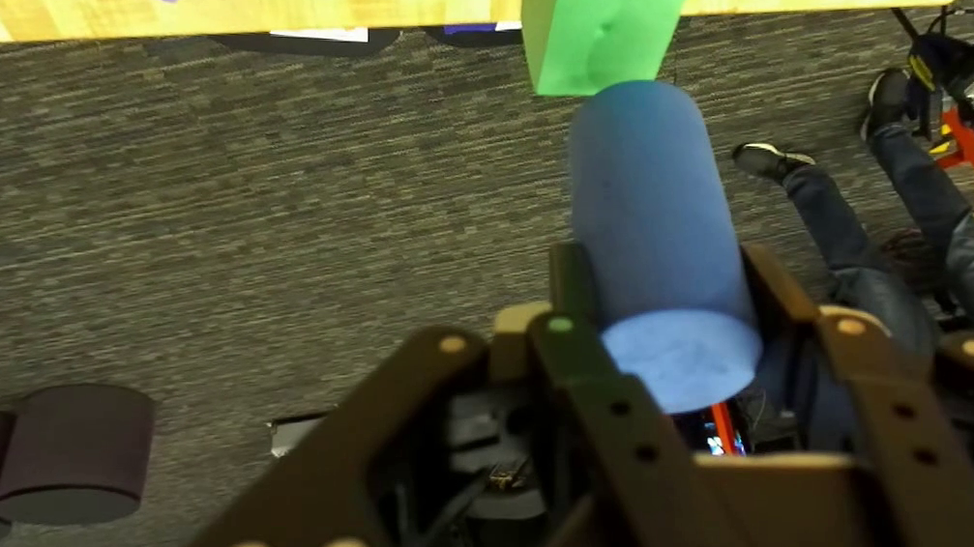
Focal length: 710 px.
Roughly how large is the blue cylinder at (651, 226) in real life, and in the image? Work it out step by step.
Physical size ≈ 8.6 cm
Opposite edges: (614, 86), (701, 409)
Apparent size = √((701 − 614)² + (409 − 86)²) = 335 px
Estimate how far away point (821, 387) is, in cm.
11.9
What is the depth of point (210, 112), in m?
1.985
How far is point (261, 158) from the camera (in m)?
2.161
